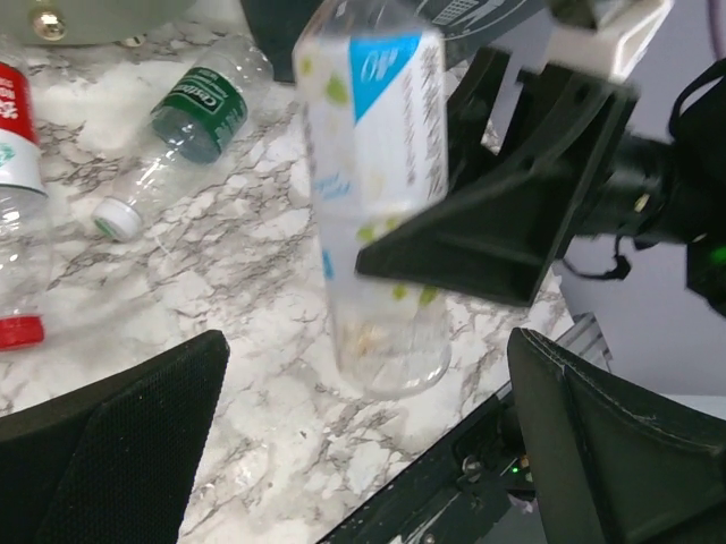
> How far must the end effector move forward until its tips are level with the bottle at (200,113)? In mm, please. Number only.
290
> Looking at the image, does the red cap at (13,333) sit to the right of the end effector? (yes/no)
no
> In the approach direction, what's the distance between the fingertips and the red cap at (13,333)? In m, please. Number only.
0.093
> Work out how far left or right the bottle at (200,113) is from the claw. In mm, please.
left 150
